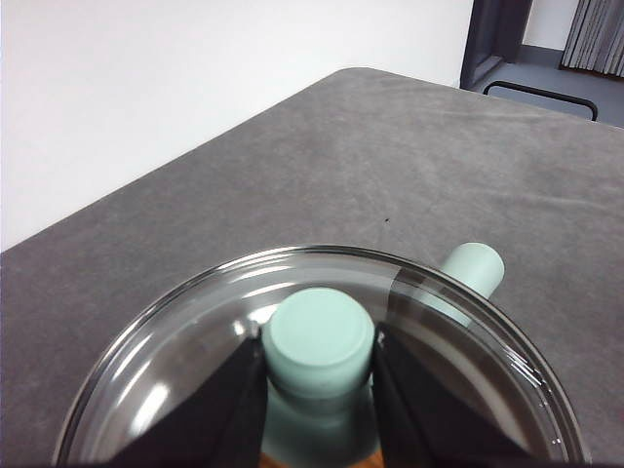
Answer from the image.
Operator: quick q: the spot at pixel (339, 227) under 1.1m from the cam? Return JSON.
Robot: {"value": true}
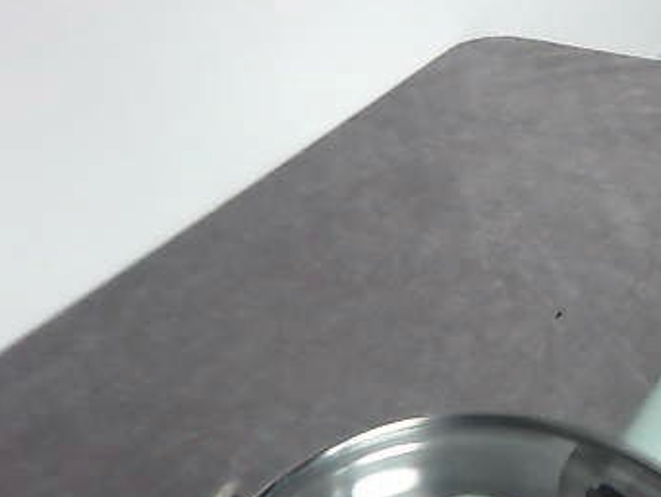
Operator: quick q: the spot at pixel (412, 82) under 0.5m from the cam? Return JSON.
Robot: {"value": false}
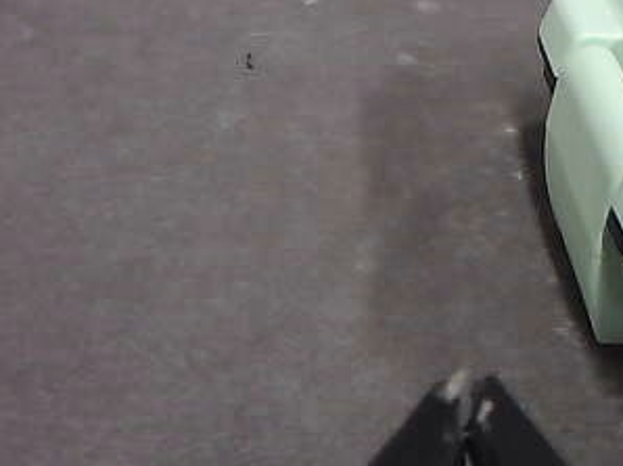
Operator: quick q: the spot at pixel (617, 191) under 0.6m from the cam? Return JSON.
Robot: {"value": true}
